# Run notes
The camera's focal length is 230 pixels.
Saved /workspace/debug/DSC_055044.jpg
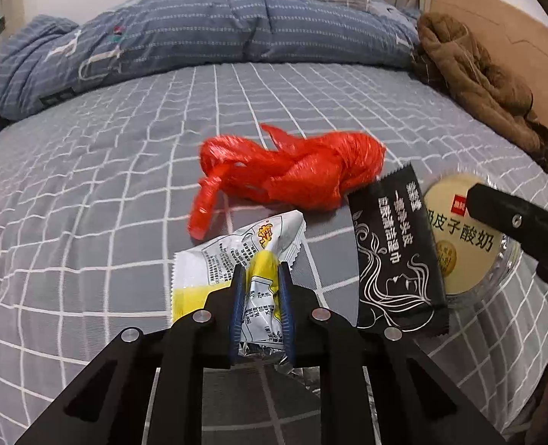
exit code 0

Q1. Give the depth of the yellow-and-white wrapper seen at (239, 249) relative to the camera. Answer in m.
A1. 0.123 metres

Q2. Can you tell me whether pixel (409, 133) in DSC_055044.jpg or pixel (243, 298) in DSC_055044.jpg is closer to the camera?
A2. Pixel (243, 298) in DSC_055044.jpg

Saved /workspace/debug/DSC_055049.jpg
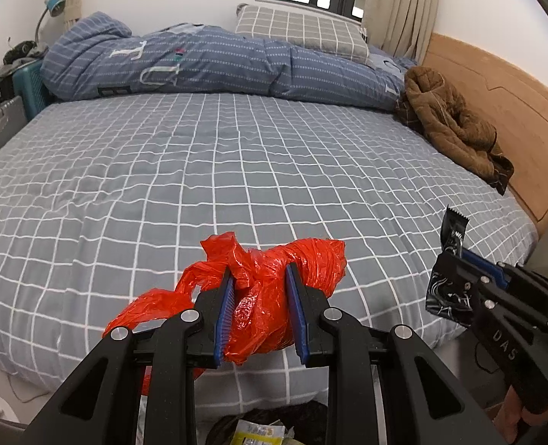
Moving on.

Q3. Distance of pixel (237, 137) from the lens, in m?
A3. 0.480 metres

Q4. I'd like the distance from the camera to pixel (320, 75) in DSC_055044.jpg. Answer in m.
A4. 0.476 metres

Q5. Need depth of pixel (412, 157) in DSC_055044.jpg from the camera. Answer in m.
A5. 0.253 metres

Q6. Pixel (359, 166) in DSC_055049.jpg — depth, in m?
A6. 0.465 metres

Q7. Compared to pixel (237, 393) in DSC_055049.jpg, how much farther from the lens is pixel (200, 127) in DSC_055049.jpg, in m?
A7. 0.330 metres

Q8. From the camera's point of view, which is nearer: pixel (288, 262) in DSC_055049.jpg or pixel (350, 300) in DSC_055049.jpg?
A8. Pixel (288, 262) in DSC_055049.jpg

